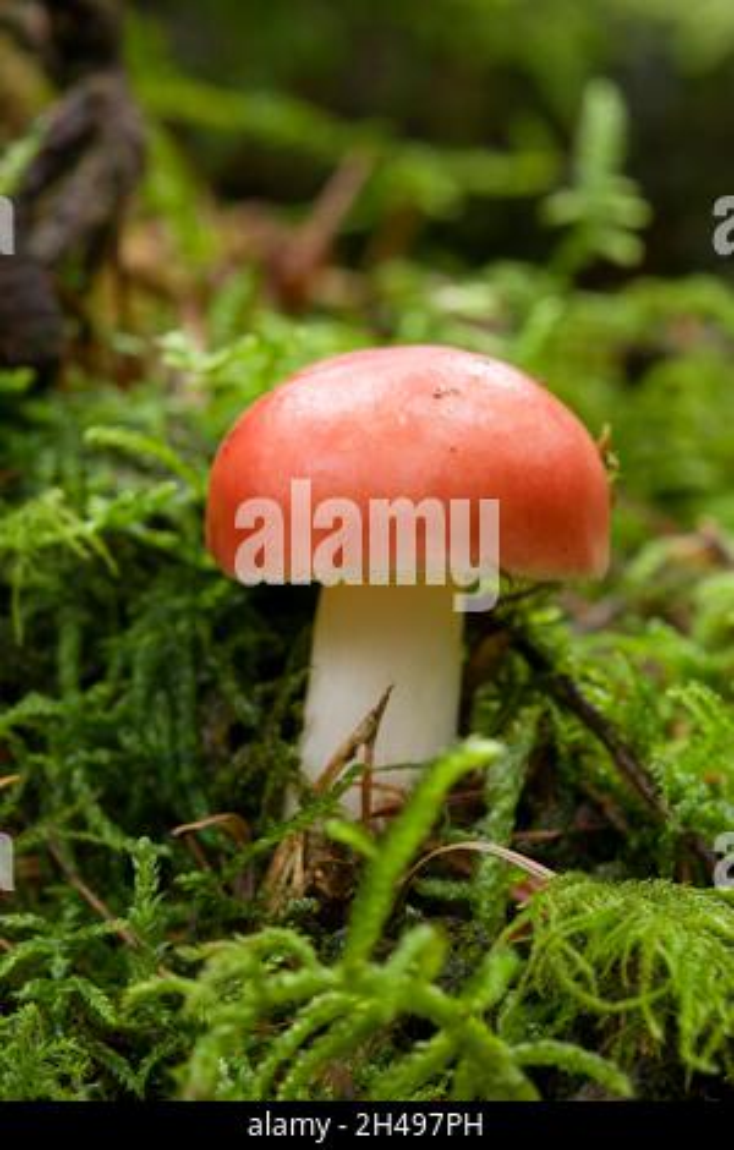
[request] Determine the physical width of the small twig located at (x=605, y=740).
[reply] Approximately 0.3 cm.
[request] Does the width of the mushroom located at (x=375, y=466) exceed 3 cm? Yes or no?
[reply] Yes.
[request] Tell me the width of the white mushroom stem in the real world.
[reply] Approximately 2.1 cm.
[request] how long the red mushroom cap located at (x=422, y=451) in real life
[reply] Approximately 4.8 cm.
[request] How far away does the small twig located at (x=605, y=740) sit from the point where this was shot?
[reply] Approximately 26.8 cm.
